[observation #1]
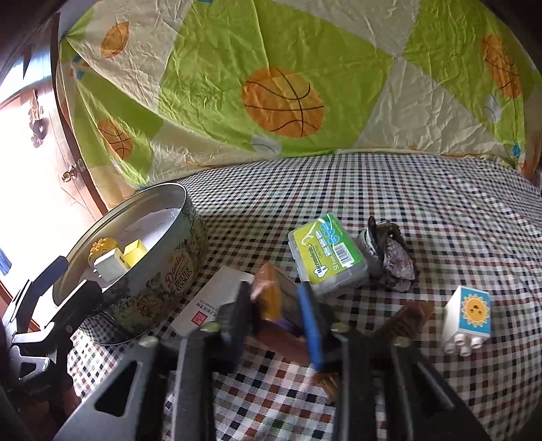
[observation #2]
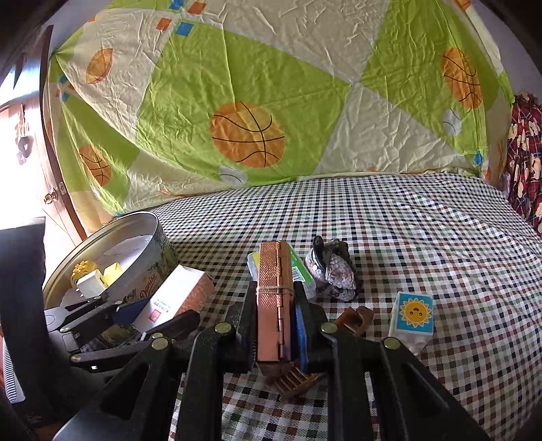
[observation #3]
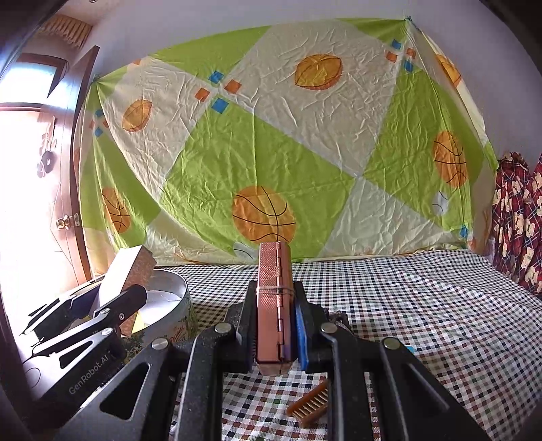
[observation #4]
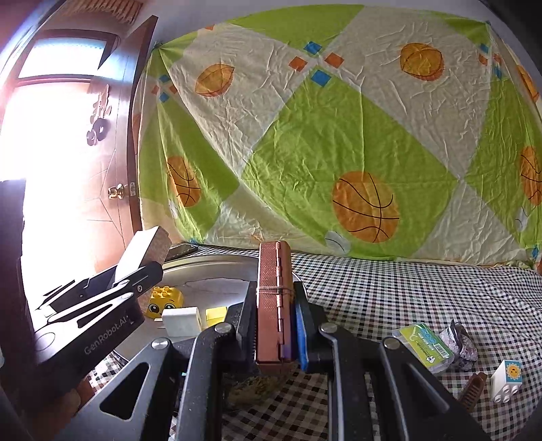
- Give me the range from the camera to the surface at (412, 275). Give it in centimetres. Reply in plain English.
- 36.2 cm from the camera.
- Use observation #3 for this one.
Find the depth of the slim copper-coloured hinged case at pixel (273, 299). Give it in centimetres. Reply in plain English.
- I'd estimate 9.9 cm.
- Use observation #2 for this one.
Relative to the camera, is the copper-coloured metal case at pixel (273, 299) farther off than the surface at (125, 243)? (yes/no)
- No
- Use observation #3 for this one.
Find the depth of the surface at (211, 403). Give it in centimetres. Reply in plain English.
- The camera is 4.3 cm from the surface at (211, 403).
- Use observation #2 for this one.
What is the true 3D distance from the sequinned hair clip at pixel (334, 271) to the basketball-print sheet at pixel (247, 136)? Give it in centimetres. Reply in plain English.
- ~34.5 cm
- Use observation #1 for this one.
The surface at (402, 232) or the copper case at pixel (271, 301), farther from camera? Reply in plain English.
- I'd go with the surface at (402, 232).
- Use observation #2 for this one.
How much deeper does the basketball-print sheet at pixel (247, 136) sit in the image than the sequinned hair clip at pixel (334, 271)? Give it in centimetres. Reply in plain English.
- Around 22.6 cm deeper.
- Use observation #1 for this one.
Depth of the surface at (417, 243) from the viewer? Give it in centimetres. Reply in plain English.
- The surface at (417, 243) sits about 18.2 cm away.
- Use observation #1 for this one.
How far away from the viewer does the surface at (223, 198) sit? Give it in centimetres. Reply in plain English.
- Looks like 36.4 cm.
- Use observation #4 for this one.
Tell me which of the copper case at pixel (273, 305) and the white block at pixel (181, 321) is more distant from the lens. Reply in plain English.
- Probably the white block.
